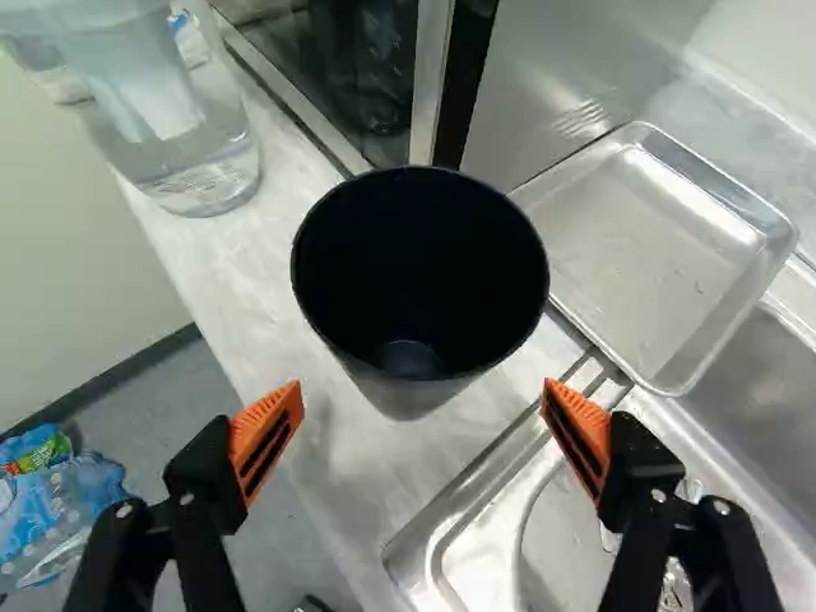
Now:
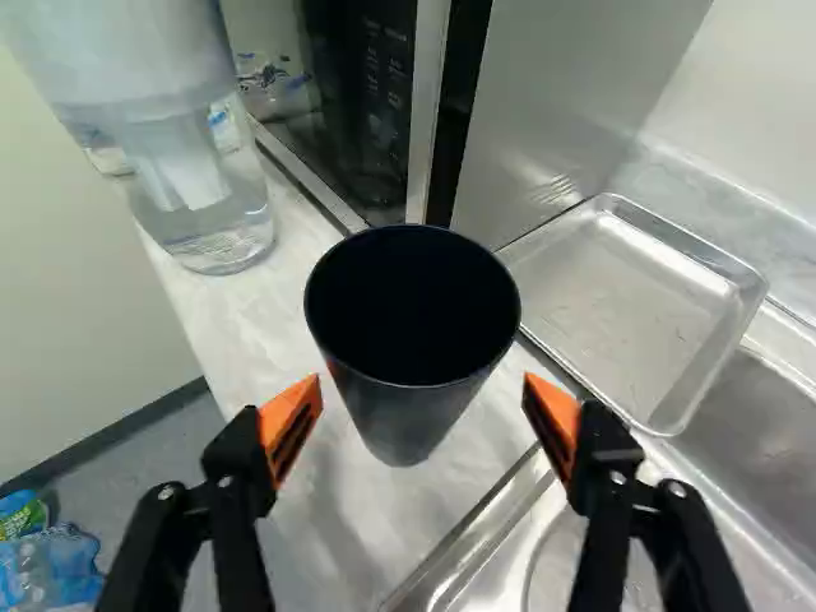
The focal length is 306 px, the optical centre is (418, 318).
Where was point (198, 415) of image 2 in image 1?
[205, 353]
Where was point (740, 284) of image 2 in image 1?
[768, 234]
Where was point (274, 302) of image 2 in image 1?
[266, 249]
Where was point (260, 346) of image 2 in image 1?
[255, 297]
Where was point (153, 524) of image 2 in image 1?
on the gripper
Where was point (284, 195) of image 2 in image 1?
[267, 118]
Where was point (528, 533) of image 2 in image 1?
[523, 487]
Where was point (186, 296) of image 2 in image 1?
[170, 241]
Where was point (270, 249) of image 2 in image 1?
[257, 185]
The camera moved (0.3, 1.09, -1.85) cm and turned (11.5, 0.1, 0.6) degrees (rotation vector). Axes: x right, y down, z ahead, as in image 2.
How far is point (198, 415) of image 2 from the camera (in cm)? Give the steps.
In image 1: (205, 353)
Lens distortion: small
Corrected for the turn = (205, 353) rotated by (-11.5, -0.1, -0.6) degrees = (195, 420)
Shift in y = 420 − 415 = 5 px, too small to triangulate
Depth by eye ≈ 106.1 cm
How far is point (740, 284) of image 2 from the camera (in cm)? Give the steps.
In image 1: (768, 234)
Lens distortion: too large to triangulate
Depth by eye ≈ 37.8 cm
